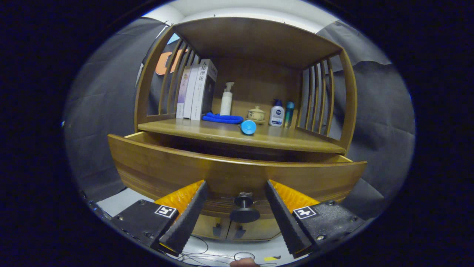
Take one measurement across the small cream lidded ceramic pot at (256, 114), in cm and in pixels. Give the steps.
Physical span: about 7.6 cm
Edge pixels: (247, 111), (264, 118)
Span in pixels = sqrt((264 - 247)^2 + (118 - 111)^2) = 18 px
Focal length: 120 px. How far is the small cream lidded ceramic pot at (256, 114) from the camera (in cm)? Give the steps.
Distance from the camera = focal length * physical span / span in pixels = 120 * 7.6 / 18 = 50.7 cm
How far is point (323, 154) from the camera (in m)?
0.266
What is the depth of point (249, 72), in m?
0.497
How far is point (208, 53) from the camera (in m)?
0.414
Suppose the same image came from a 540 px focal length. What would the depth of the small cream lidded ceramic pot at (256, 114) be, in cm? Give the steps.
Distance from the camera = focal length * physical span / span in pixels = 540 * 7.6 / 18 = 228.0 cm
